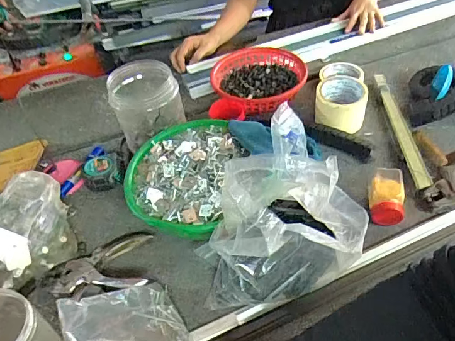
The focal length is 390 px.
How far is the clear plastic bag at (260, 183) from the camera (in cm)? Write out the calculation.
Opposite edges: (283, 104), (283, 303)
Actual size: about 25.2 cm
Apparent size = 303 - 104 = 199 px
Depth = focal length * actual size / apparent size = 390 * 25.2 / 199 = 49.4 cm
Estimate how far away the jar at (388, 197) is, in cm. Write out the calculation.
Opposite edges: (386, 168), (386, 226)
Actual size: about 9.3 cm
Apparent size = 226 - 168 = 58 px
Depth = focal length * actual size / apparent size = 390 * 9.3 / 58 = 62.5 cm
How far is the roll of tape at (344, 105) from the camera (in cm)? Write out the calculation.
Opposite edges: (341, 75), (341, 131)
Actual size: about 10.9 cm
Apparent size = 131 - 75 = 56 px
Depth = focal length * actual size / apparent size = 390 * 10.9 / 56 = 75.9 cm
